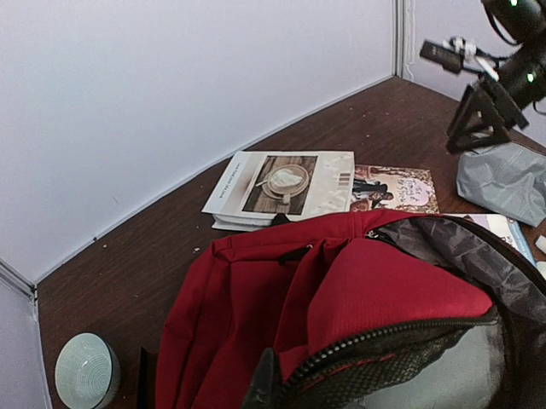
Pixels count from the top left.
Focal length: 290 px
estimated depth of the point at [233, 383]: 24.2 cm
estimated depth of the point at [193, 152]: 57.9 cm
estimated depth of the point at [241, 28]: 48.5 cm
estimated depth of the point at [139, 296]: 40.6 cm
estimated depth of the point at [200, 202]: 52.5 cm
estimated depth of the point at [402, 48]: 73.7 cm
